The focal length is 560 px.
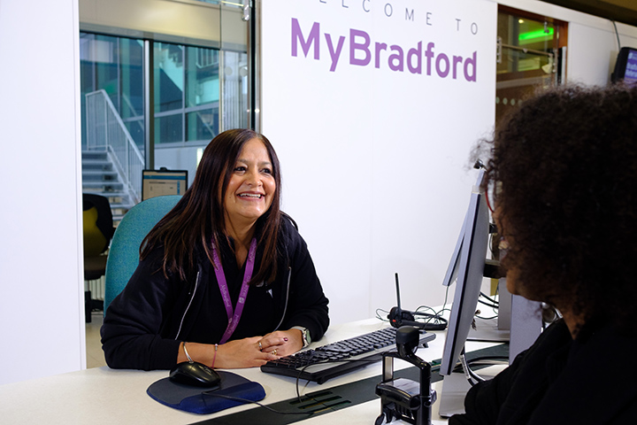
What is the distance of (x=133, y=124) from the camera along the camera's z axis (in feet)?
20.1

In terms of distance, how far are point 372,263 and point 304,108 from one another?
112cm

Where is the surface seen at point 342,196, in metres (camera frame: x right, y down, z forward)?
(0.16, -0.11, 3.61)

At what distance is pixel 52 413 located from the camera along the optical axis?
1.12 m

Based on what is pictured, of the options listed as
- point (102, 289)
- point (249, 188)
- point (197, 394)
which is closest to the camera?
point (197, 394)

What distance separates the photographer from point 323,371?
1315 mm

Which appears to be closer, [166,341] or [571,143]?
[571,143]

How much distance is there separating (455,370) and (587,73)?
4.71 m

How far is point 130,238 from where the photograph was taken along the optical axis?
176 centimetres

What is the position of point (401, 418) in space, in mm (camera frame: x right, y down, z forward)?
(157, 392, 1061)

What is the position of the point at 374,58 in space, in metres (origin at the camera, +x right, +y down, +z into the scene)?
(0.37, -1.02, 3.70)

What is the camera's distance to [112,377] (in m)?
1.34

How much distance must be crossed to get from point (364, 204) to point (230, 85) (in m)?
1.15

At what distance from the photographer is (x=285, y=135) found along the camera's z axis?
132 inches

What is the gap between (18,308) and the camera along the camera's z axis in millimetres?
2545

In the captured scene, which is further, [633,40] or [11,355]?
[633,40]

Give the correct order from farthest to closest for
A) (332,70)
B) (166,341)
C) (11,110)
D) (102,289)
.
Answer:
(102,289) → (332,70) → (11,110) → (166,341)

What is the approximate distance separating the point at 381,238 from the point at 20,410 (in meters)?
2.86

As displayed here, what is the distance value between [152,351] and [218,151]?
670 mm

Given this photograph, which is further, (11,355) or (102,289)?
(102,289)

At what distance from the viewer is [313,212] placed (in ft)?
11.4

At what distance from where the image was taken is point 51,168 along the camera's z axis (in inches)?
103

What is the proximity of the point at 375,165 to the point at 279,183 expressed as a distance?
6.40ft
